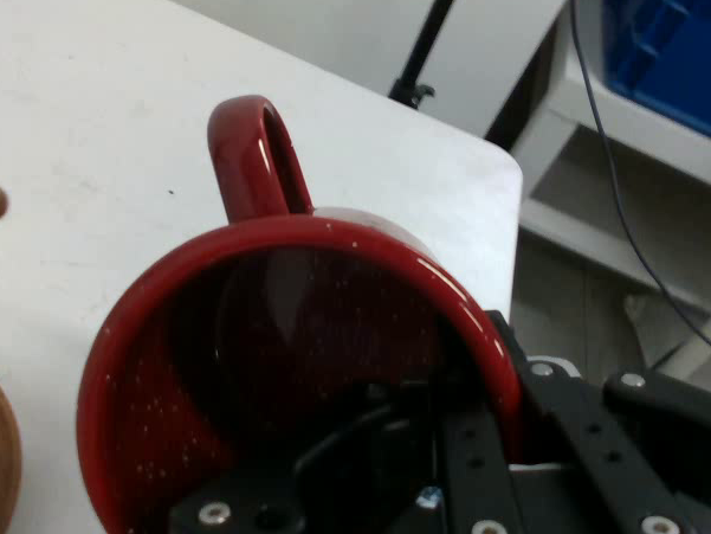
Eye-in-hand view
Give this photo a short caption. Gripper holding a mug over a white table
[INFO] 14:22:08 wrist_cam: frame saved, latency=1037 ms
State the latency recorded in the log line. 1037 ms
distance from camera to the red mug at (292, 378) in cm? 21.0
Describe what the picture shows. A black gripper grasps the rim of a red mug above a white table, with a blue plastic container on a white shelf in the background.
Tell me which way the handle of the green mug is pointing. The mug is red, not green, and its handle points toward the top of the photo.
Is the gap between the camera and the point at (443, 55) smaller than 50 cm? no
